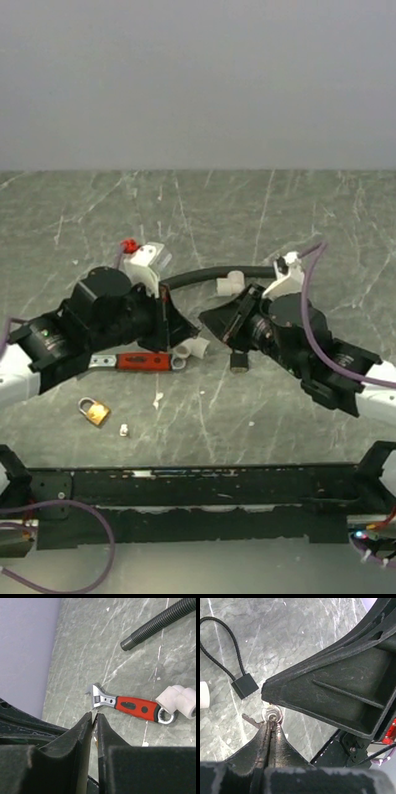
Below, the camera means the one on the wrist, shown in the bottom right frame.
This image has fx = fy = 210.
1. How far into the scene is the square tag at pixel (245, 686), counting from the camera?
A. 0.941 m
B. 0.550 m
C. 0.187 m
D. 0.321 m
D. 0.321 m
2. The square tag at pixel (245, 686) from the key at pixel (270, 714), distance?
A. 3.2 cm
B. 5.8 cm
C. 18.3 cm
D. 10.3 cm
C. 18.3 cm
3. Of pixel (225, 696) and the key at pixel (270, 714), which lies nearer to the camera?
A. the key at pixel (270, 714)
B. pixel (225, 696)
A. the key at pixel (270, 714)
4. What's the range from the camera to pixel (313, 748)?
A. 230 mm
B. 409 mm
B. 409 mm
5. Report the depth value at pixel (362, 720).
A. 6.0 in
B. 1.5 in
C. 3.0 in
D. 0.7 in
A. 6.0 in
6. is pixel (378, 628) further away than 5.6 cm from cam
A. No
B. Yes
B. Yes
